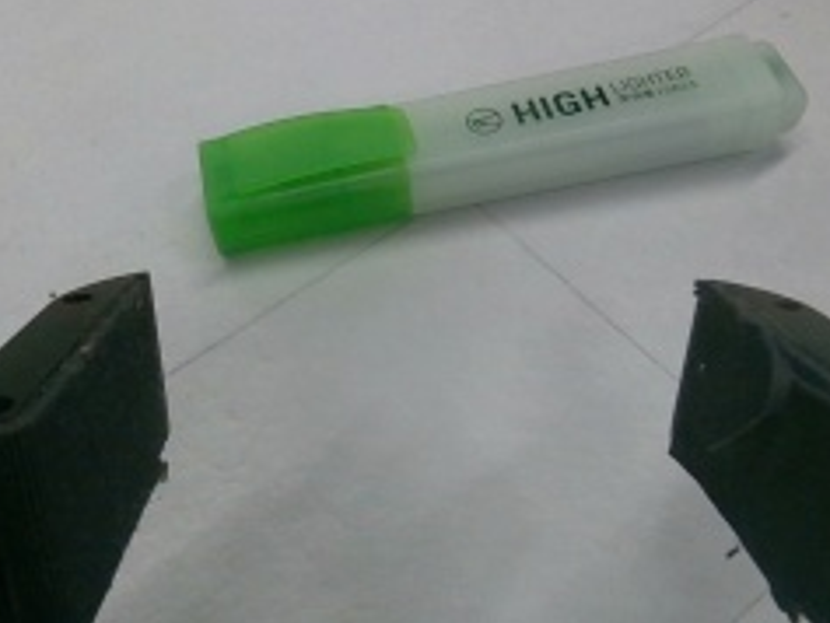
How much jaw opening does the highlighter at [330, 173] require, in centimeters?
Roughly 2.3 cm.
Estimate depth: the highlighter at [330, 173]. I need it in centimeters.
Close to 14.3 cm.
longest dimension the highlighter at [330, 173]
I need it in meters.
Estimated 0.119 m.
